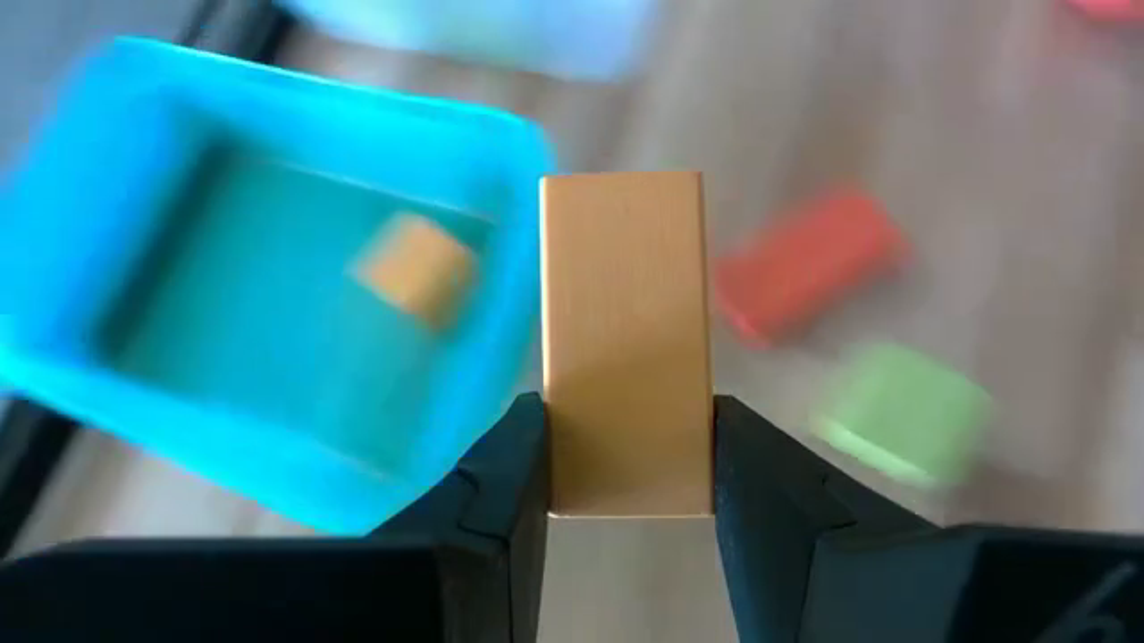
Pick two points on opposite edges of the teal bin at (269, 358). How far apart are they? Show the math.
Physical size ≈ 13.4 cm
Edge pixels: (221, 484), (304, 76)
Apparent size = √((304 − 221)² + (484 − 76)²) = 416 px
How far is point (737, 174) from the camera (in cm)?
22.6
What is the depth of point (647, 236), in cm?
9.7
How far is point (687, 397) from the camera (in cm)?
9.4
